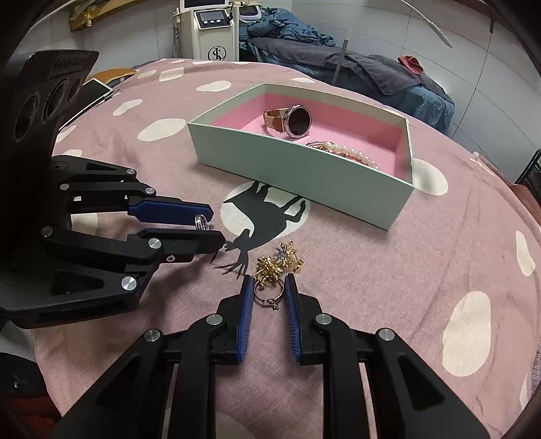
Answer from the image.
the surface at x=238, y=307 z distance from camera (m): 0.09
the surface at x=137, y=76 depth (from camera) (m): 0.46
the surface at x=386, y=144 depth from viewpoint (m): 0.22
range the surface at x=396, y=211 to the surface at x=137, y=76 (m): 0.82
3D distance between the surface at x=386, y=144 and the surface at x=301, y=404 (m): 0.28
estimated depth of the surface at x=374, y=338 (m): 0.06
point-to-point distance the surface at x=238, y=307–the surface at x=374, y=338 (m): 0.06
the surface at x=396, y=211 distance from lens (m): 0.13
